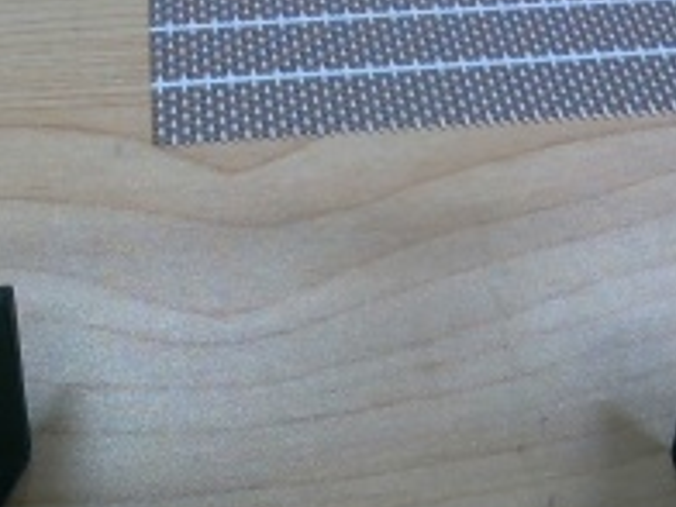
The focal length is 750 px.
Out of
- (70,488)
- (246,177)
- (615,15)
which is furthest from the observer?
(615,15)

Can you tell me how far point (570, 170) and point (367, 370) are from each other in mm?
49

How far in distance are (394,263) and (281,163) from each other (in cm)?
2.5

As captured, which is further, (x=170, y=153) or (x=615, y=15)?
(x=615, y=15)

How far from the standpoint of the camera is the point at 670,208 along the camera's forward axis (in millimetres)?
124

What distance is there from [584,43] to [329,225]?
0.196 feet

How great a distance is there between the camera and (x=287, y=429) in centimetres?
10.3

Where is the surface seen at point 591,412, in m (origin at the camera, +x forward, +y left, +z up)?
(0.107, -0.036, -0.023)

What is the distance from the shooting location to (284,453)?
10.1 cm

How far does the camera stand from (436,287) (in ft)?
0.38

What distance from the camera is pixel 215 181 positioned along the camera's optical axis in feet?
0.40

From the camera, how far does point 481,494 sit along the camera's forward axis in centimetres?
10.1

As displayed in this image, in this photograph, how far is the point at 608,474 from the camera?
0.338ft

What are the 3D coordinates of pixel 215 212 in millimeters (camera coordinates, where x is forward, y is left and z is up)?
(118, 19, 6)

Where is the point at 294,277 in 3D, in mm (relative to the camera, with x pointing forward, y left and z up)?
(114, 7, -4)

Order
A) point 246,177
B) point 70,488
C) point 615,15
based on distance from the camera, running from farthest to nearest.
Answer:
point 615,15 > point 246,177 > point 70,488

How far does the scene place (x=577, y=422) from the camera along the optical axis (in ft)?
0.35

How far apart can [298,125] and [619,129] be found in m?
0.05

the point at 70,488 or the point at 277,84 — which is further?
the point at 277,84

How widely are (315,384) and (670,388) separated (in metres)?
0.05

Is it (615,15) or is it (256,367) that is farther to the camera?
(615,15)

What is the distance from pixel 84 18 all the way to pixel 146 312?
0.06 metres

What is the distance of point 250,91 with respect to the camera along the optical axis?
129 mm
